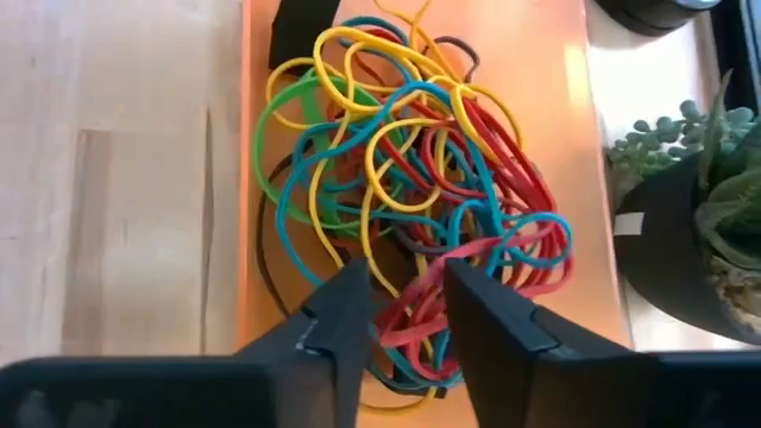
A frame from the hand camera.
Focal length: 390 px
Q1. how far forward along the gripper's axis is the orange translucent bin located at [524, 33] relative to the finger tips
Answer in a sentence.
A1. The orange translucent bin located at [524, 33] is 0.144 metres ahead.

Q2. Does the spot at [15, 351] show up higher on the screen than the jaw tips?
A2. Nope.

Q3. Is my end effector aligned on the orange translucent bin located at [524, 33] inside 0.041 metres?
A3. nope

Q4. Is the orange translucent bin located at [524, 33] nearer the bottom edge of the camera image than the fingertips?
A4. Nope.

